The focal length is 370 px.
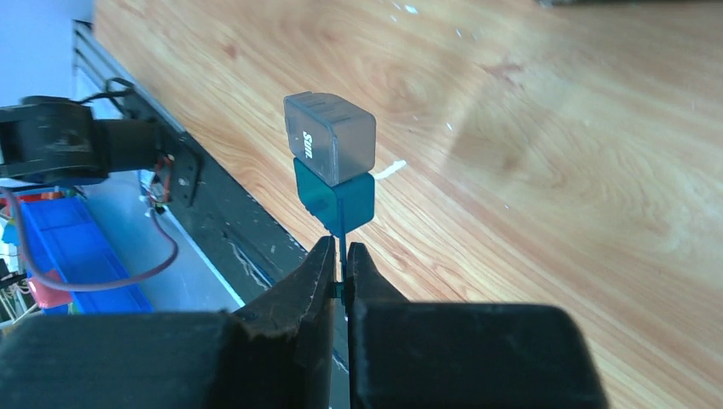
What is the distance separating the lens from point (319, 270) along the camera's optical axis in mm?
105

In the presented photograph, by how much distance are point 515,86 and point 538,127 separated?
2.6 cm

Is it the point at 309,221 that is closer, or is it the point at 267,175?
the point at 309,221

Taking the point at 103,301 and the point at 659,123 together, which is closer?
the point at 659,123

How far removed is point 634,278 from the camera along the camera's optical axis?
18.3 cm

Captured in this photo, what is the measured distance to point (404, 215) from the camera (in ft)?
0.860

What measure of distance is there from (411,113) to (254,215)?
20.4 cm

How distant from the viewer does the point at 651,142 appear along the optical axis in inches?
6.71

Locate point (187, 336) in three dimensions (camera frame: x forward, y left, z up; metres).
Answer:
(0.033, 0.015, -0.012)

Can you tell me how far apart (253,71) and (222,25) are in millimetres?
64

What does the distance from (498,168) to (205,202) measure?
0.335m

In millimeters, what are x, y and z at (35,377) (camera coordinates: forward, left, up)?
(31, 27, -15)

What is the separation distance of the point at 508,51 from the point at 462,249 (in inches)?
4.77

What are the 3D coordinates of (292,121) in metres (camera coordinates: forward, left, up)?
(0.156, 0.028, 0.034)

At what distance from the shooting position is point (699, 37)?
15.5 centimetres

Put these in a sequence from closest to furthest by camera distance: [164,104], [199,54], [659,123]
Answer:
1. [659,123]
2. [199,54]
3. [164,104]

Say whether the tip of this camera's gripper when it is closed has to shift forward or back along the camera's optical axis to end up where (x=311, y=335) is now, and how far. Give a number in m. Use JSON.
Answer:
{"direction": "back", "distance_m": 0.083}

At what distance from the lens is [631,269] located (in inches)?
7.22

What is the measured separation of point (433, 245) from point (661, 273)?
122mm

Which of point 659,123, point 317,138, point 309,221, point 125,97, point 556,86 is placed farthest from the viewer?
point 125,97

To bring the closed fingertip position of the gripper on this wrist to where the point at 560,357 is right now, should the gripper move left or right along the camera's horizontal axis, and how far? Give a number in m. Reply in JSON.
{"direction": "right", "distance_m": 0.024}

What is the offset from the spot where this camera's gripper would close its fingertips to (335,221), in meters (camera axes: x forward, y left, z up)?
(0.006, 0.004, 0.010)

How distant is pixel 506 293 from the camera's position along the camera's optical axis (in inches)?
8.88

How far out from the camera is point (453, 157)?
232 millimetres

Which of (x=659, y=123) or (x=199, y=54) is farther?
(x=199, y=54)

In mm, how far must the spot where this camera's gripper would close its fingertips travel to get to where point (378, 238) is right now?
132

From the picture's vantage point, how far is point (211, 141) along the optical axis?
1.315ft
